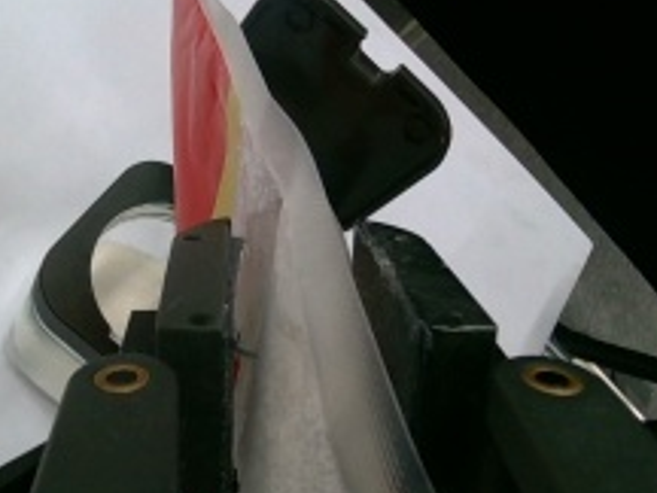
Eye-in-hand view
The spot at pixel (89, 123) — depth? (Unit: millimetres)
around 313 mm

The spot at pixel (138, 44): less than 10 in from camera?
no

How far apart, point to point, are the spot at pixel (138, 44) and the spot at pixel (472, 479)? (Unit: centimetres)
around 31.7 cm

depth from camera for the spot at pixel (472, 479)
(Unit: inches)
around 3.4 in

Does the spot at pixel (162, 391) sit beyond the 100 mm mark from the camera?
no

